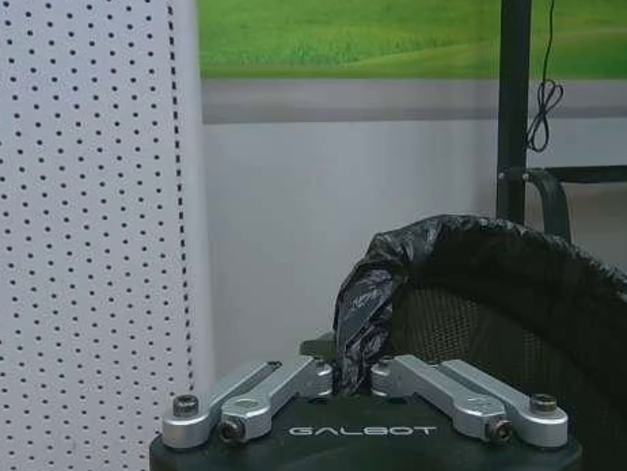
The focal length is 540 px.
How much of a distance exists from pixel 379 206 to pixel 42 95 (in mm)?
749

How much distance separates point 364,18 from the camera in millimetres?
1048

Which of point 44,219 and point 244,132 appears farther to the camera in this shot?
point 244,132

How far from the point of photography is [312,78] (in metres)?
1.04

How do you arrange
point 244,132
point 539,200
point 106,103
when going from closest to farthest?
1. point 106,103
2. point 244,132
3. point 539,200

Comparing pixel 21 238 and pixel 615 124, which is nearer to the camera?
pixel 21 238

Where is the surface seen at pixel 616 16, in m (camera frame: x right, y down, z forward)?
(0.683, -0.492, 1.174)

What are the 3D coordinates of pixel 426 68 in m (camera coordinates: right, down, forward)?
(0.235, -0.346, 1.093)

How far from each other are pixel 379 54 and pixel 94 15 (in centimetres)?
69.7

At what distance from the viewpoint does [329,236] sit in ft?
3.62

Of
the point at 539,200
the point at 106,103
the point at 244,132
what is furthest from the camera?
the point at 539,200

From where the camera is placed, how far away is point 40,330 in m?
0.51

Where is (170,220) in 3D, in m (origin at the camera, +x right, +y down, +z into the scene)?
(-0.140, -0.015, 0.522)

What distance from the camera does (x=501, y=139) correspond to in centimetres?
102.9

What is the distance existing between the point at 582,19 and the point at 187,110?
40.44 inches

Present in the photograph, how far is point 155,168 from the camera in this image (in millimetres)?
511

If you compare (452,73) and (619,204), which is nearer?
(452,73)

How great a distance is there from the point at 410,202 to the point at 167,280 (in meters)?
0.71

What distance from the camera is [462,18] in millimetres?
1094

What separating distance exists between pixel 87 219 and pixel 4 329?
129 mm

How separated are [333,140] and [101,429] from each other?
708mm

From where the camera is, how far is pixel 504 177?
1.02 metres

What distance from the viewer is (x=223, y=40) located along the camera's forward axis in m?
1.00
